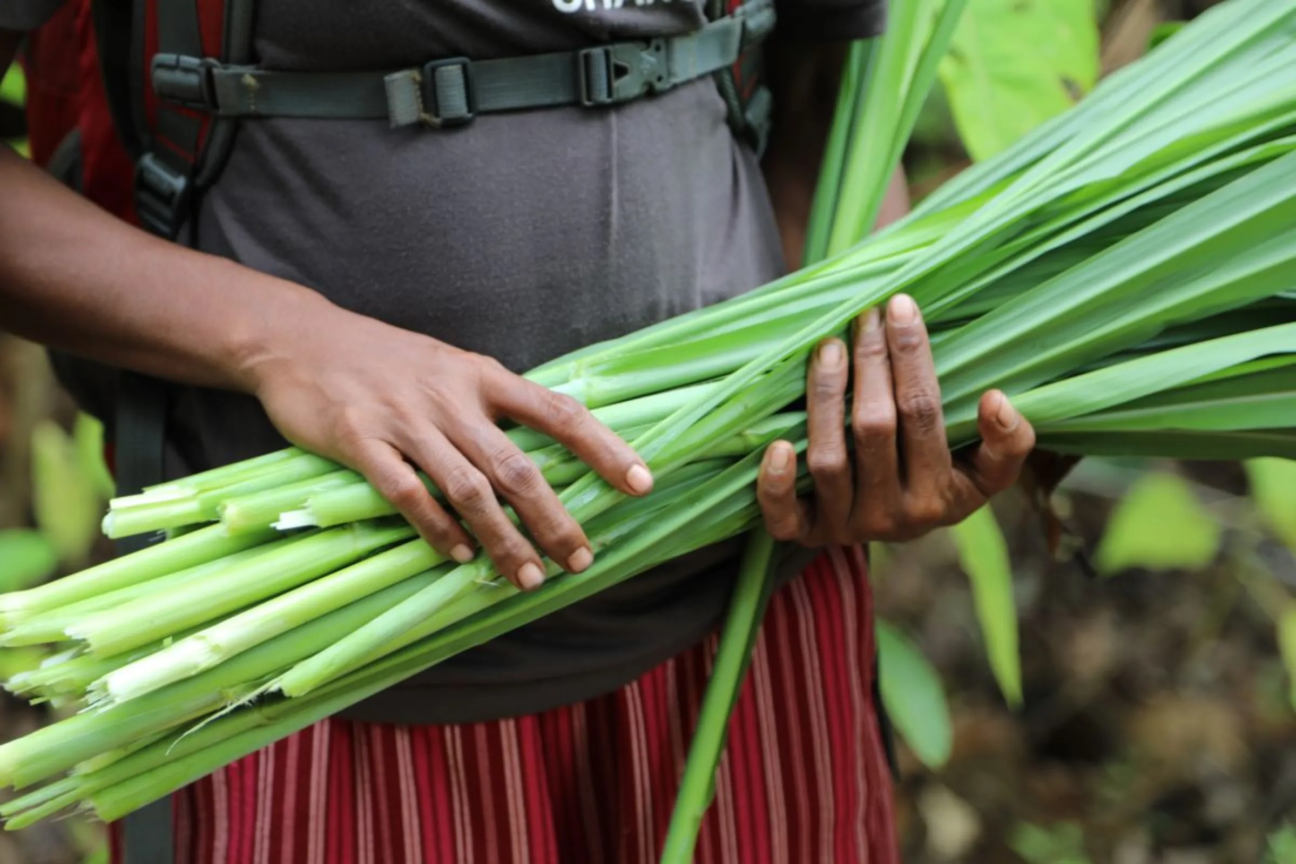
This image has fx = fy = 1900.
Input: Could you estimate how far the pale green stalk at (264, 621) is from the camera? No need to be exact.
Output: 84 centimeters, roughly.
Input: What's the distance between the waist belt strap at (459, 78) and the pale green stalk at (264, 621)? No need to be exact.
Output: The distance is about 28 centimeters.
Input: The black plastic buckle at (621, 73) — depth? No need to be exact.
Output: About 95 centimeters.
